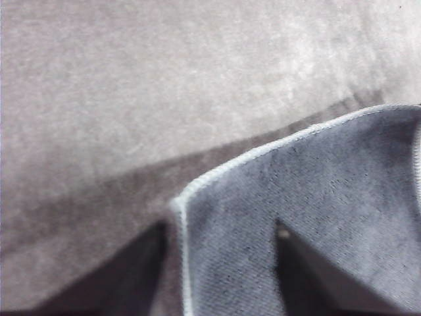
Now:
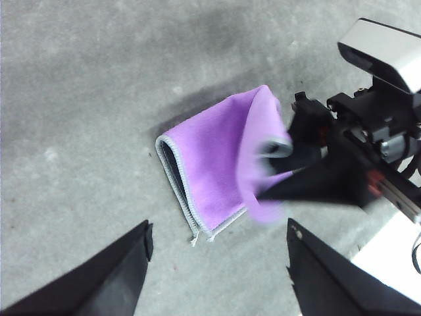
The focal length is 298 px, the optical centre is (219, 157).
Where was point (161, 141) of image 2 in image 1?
out of view
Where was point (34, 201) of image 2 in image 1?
out of view
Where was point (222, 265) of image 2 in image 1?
out of view
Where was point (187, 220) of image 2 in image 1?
out of view
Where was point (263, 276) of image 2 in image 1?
out of view
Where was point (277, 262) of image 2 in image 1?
out of view
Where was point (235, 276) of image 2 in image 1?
out of view
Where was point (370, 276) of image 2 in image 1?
on the gripper
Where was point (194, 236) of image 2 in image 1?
out of view
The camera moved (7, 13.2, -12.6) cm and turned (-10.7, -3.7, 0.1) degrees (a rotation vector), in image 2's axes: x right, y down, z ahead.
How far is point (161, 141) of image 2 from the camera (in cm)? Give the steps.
In image 1: out of view, so can't triangulate
Depth by eye: about 28.2 cm
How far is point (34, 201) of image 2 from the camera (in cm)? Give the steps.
In image 1: out of view, so can't triangulate
Depth by eye: about 23.7 cm
